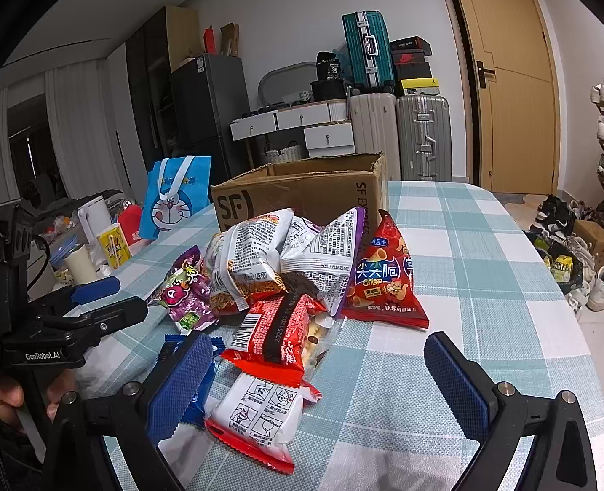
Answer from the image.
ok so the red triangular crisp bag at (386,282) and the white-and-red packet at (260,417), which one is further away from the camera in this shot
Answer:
The red triangular crisp bag.
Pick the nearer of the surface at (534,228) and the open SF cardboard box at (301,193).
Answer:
The open SF cardboard box at (301,193).
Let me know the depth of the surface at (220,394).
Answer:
6.8 inches.
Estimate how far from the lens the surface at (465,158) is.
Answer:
74.7 inches.
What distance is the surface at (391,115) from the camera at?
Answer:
62.8 inches.
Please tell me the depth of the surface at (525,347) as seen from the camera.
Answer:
5.7 inches.
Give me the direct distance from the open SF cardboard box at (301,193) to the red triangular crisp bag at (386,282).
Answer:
5.0 inches.
